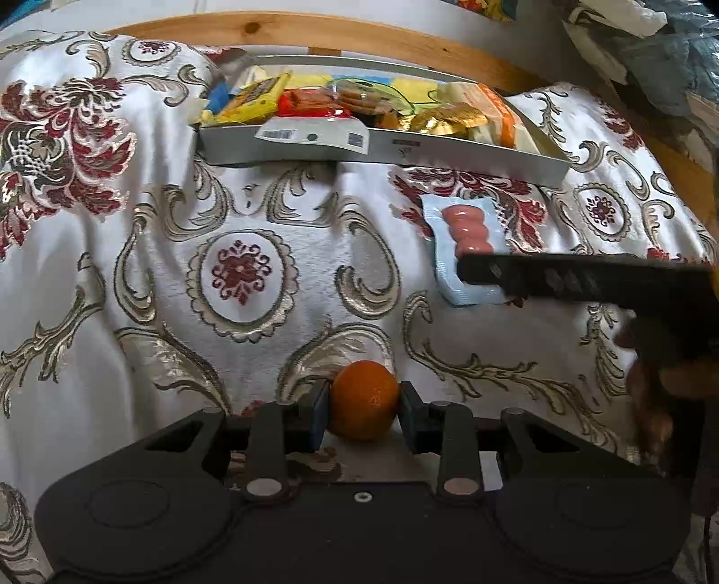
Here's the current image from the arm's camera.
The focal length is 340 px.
> Range to the point at (245, 168) in cm? Roughly is fine. Don't use digits.
Twenty-five centimetres.
> Distance from camera to the point at (121, 252): does it exceed 30 centimetres?
No.
> Please tell me the depth of the point at (358, 464) as seen from the camera. Give it in cm. Roughly is fine. Don't use digits.
Fourteen centimetres.
> Tell me how far into the scene the point at (299, 97) sits, measured from the camera. Give it in cm. Roughly is fine. Don't use digits.
Twenty-four centimetres.
> Is the distance from the camera to the point at (146, 291) smaller than the distance from the camera to the point at (142, 432)?
No.
> is the camera less than 7 centimetres away from the point at (104, 224)
No.
